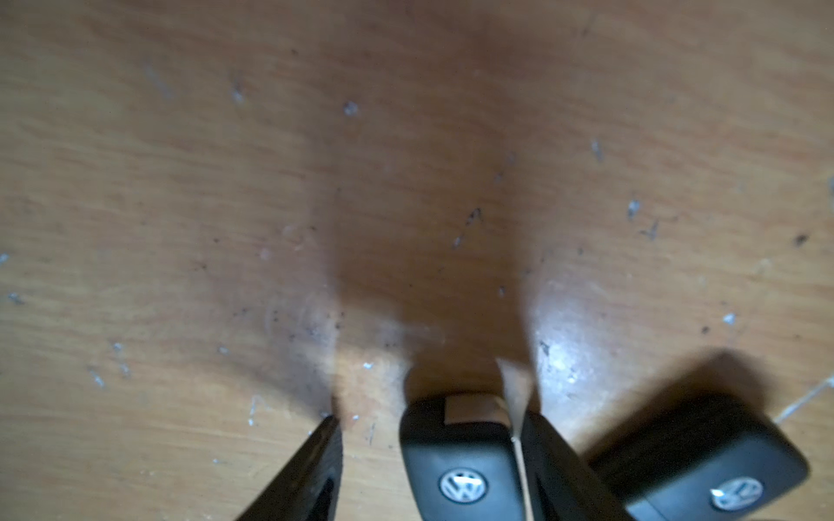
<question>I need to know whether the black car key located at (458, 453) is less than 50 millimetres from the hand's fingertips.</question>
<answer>yep</answer>
